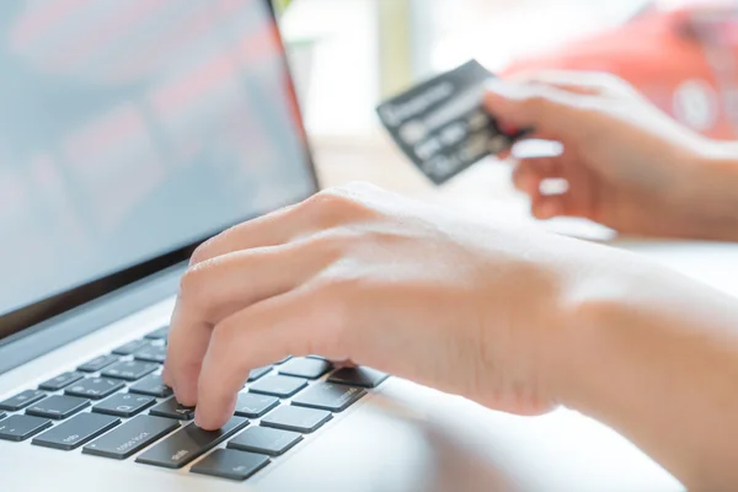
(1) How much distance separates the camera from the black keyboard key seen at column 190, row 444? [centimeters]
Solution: roughly 51.0 cm
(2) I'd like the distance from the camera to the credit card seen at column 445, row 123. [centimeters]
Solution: roughly 74.1 cm
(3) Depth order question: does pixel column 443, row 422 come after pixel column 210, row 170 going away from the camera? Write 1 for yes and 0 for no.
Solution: 0
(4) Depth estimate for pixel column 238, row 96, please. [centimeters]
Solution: roughly 72.7 cm
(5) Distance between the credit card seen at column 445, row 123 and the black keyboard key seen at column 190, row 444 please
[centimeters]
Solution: roughly 28.5 cm
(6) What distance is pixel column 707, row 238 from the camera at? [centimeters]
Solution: roughly 74.6 cm
